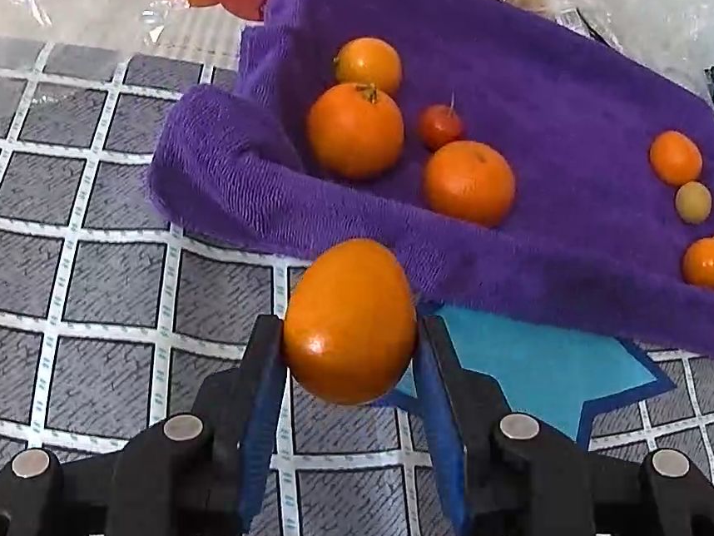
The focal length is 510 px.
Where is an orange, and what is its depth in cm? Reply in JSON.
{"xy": [465, 180], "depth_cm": 21.1}
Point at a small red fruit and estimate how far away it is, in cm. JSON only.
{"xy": [438, 127], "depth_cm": 24.4}
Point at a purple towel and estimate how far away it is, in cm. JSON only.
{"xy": [215, 183], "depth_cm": 17.9}
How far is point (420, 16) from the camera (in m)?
0.316
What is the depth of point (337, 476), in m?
0.152
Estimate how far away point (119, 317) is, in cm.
16.1
